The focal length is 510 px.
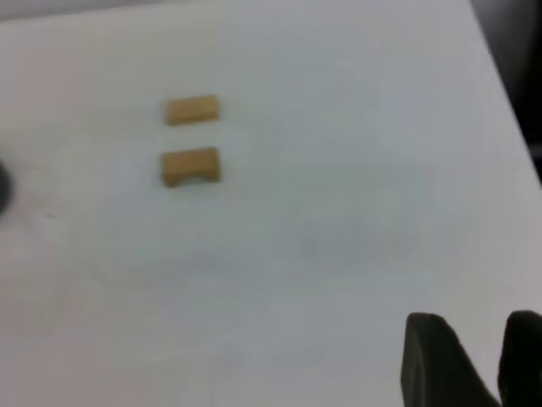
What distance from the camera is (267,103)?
1.716 ft

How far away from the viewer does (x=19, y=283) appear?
0.443 metres

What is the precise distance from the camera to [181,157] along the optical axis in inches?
18.65

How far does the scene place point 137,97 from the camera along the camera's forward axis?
0.537 m

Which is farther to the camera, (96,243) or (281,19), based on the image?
(281,19)

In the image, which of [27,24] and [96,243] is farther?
[27,24]

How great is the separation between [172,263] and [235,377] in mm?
112

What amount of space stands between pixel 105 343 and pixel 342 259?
20.4cm

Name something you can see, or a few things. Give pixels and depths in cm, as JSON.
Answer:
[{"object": "arch", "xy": [190, 166], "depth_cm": 47.1}, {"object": "bar", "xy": [190, 109], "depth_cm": 52.2}]

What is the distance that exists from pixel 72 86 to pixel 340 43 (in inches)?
11.36

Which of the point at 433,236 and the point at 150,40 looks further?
the point at 150,40

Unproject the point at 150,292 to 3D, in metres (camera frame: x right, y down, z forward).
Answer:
(-0.097, 0.071, 0.432)

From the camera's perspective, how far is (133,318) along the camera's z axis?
1.384 feet

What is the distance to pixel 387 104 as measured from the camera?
516 mm

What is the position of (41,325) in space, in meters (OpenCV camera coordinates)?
(-0.184, 0.095, 0.424)

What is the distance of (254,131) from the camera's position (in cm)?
50.7

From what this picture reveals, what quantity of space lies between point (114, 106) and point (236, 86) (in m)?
0.127

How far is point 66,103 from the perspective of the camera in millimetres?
538
